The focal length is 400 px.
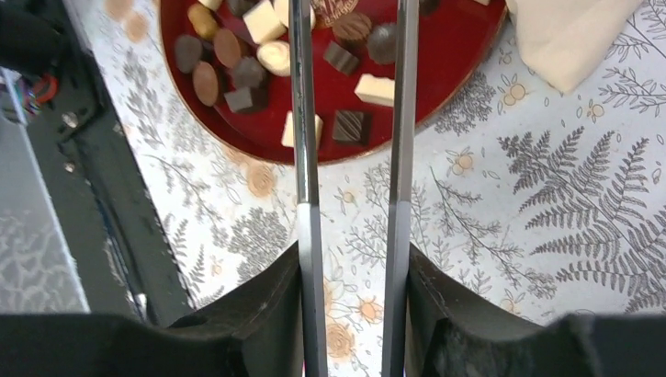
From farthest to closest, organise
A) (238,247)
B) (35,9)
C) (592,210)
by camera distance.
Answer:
(35,9)
(238,247)
(592,210)

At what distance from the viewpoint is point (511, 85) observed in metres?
0.273

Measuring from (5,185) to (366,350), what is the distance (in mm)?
456

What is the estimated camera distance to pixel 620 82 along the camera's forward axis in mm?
247

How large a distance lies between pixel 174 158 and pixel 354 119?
0.622 ft

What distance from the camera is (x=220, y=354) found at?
5.1cm

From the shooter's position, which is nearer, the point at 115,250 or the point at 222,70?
the point at 222,70

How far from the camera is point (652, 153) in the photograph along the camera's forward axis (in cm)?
23.8

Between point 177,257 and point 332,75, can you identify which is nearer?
point 332,75

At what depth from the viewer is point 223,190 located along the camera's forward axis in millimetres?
362

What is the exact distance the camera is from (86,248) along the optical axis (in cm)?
42.0

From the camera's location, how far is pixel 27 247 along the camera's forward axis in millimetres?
457

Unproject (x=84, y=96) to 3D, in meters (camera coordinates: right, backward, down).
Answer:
(-0.254, -0.422, -0.095)

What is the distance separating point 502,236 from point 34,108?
503 mm

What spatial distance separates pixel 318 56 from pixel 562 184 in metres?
0.207

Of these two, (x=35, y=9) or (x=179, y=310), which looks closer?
(x=179, y=310)

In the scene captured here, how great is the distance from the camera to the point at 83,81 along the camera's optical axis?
42.5cm

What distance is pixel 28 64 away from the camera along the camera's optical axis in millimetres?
415

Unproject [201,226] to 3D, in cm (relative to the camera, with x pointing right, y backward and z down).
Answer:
(-11.9, -36.9, 3.5)

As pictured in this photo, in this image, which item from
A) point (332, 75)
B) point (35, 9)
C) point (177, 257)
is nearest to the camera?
point (332, 75)

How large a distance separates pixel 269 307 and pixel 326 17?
29.1cm

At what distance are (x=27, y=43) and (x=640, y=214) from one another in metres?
0.541

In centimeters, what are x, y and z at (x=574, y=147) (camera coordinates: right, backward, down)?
(16.1, -25.6, -2.7)
